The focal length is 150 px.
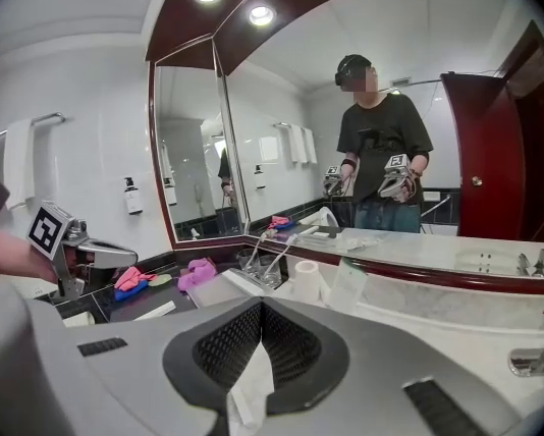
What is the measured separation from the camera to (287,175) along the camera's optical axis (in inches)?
53.17

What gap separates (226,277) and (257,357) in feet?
0.906

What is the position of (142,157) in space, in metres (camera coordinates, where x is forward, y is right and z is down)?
(0.559, -0.610, -0.289)

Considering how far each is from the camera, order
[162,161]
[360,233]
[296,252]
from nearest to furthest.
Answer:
[296,252] → [162,161] → [360,233]

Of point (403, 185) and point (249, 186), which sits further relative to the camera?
point (249, 186)

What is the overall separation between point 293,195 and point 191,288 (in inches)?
46.52

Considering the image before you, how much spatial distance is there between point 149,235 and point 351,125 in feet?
4.115

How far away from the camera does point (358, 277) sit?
28.2 cm

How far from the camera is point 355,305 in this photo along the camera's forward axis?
0.273m

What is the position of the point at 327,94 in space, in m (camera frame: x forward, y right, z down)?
(1.399, 0.635, -1.381)

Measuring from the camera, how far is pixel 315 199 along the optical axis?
173.1cm

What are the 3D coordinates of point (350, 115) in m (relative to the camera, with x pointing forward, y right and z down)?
(0.777, 0.484, -0.618)

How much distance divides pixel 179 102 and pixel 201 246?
2.735 ft

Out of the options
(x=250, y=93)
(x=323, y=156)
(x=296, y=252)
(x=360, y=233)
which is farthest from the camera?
(x=323, y=156)

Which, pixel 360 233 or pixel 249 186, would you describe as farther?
pixel 249 186

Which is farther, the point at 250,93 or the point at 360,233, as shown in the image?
the point at 250,93

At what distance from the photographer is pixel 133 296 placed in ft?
1.472

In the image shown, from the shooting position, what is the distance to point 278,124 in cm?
121.0

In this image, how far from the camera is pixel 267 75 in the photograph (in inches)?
43.43

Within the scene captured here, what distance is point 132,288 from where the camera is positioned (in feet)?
1.557

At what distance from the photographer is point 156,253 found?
0.632m

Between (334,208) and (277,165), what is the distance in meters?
0.944

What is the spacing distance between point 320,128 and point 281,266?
5.496 ft
